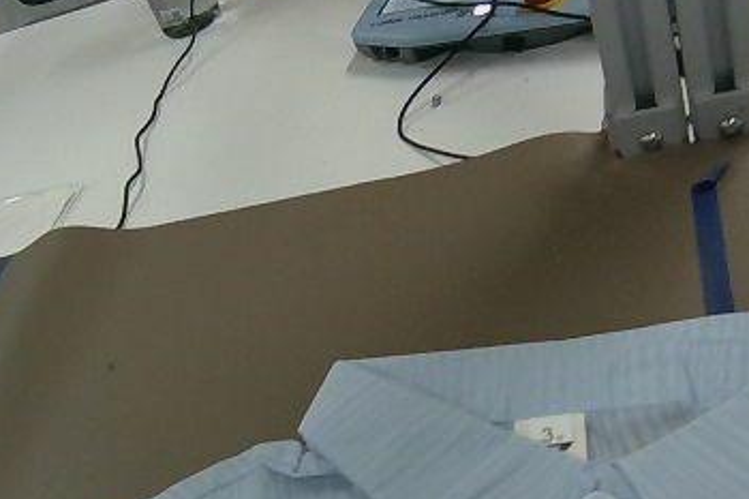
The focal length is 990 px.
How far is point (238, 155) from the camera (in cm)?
82.7
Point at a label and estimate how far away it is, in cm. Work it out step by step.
Pixel: (561, 433)
Opposite edges: (521, 436), (585, 436)
Span in pixels = 585 - 521 = 64 px
Actual span: about 2.2 cm
Depth = focal length * actual span / span in pixels = 990 * 2.2 / 64 = 34.0 cm
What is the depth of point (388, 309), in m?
0.44
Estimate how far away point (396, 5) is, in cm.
85.6
